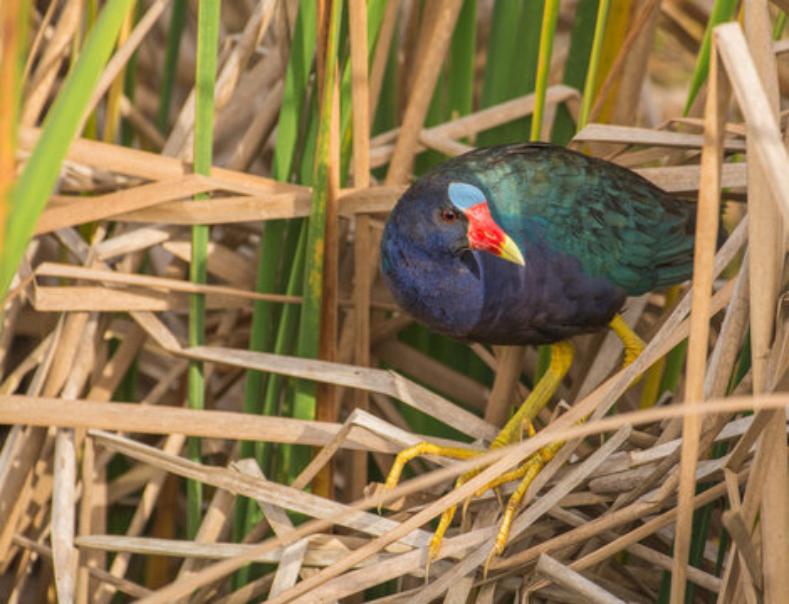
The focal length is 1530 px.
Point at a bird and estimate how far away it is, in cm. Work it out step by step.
Position in the image: (531, 267)
Opposite edges: (386, 485), (611, 163)
Size in the image = √((611 - 386)² + (485 - 163)²) = 393 px
True size ≈ 18.7 cm
Depth = focal length × true size / size in the image = 1530 × 18.7 / 393 = 72.8 cm
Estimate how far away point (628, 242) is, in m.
0.74
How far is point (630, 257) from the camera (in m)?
0.74
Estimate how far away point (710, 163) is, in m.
0.54
